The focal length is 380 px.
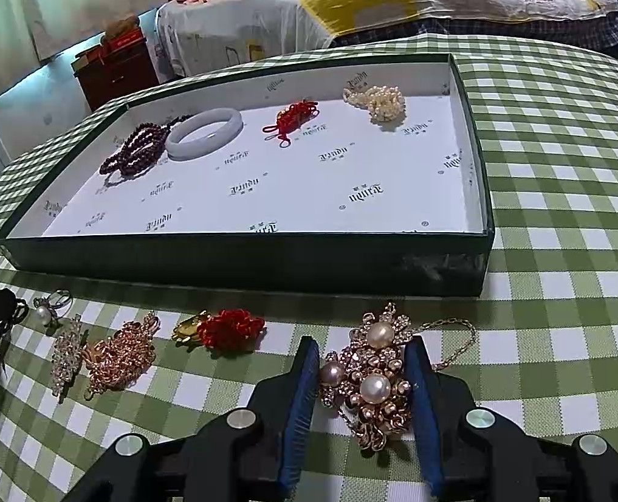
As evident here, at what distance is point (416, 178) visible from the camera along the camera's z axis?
198mm

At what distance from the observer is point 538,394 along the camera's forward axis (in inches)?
4.08

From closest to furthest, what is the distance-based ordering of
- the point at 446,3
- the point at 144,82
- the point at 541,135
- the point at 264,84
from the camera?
the point at 541,135, the point at 264,84, the point at 446,3, the point at 144,82

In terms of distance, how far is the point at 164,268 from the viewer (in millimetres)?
172

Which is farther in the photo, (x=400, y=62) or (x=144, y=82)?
(x=144, y=82)

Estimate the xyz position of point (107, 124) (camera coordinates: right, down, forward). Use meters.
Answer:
(-0.213, -0.128, 0.332)

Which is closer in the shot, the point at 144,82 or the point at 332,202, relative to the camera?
the point at 332,202

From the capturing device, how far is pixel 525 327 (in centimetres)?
12.3

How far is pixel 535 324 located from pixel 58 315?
25.0cm

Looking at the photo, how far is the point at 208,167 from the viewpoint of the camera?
10.21 inches

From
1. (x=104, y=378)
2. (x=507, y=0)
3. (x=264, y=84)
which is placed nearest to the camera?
(x=104, y=378)

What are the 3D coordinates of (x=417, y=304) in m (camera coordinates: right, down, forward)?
(0.042, 0.021, 0.143)

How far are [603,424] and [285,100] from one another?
0.318m

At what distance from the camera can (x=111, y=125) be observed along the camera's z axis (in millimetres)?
337

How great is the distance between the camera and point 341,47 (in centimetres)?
47.9

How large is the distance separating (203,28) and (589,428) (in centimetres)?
127.8

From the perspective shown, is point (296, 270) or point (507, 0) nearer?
point (296, 270)

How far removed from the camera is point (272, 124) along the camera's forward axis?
0.943 feet

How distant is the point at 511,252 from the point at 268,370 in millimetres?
115

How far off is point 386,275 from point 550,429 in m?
0.083

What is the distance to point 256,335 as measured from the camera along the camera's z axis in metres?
0.147

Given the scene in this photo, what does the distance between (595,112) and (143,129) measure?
40.4cm

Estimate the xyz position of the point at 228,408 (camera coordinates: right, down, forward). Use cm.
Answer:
(-3.1, 5.8, 12.9)
